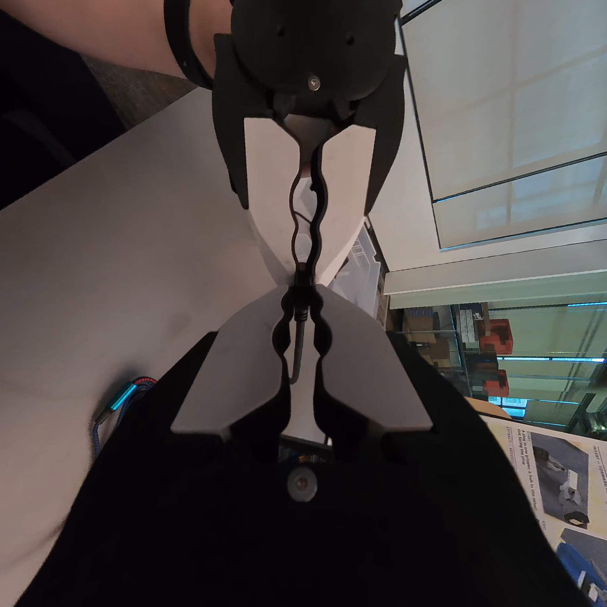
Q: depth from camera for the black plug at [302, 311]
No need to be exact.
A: 140 mm
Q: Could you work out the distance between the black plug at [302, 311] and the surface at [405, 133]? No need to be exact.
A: 2944 mm
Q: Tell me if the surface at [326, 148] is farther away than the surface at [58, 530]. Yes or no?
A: No
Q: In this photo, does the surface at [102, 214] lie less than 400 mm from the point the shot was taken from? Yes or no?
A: Yes
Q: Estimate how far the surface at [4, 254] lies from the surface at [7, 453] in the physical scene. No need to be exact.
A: 146 mm
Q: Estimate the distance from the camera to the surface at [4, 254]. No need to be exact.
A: 197 mm
